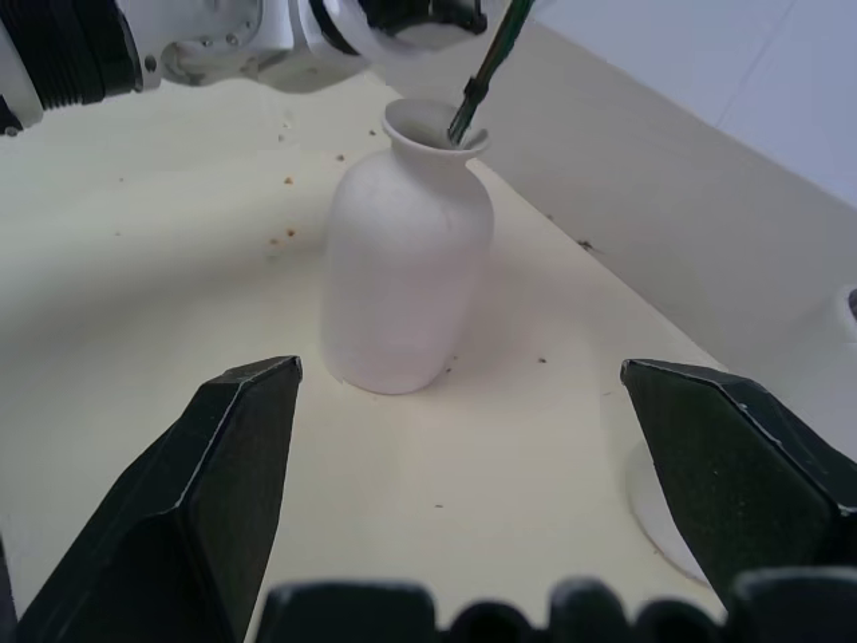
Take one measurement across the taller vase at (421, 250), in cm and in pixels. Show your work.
True size: about 7.4 cm
Edges: (328, 229), (482, 264)
Size in the image = sqrt((482 - 328)^2 + (264 - 229)^2) = 158 px
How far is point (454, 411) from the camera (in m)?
0.30
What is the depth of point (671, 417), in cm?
8.6
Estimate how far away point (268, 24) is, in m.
0.23
